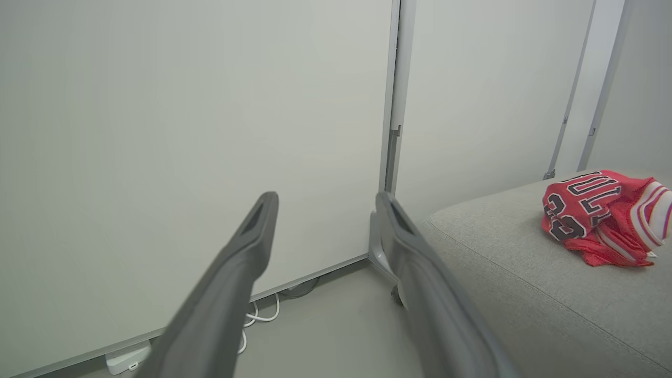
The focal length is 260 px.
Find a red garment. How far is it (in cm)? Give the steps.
Location: (607, 209)
Opposite edges: (606, 170), (606, 263)
Apparent span = 263 - 170 = 93 px
Real span ≈ 14.5 cm
Distance from the camera = focal length × real span / apparent span = 260 × 14.5 / 93 = 40.5 cm
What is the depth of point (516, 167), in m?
1.180
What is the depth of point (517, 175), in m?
1.212
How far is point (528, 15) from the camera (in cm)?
87.4
